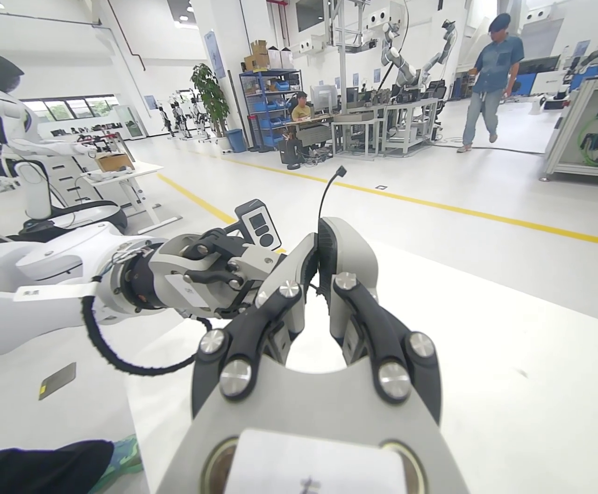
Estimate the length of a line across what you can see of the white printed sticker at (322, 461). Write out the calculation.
Real size ≈ 3.6 cm
Opposite edges: (232, 461), (402, 461)
Size in pixels = 402 - 232 = 170 px
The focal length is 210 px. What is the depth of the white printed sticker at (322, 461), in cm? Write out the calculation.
Depth = focal length * real size / size in pixels = 210 * 3.6 / 170 = 4.4 cm
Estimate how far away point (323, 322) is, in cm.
40.7
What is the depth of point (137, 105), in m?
5.421
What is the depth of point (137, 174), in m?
1.937
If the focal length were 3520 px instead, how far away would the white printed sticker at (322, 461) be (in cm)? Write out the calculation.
Depth = focal length * real size / size in pixels = 3520 * 3.6 / 170 = 74.5 cm
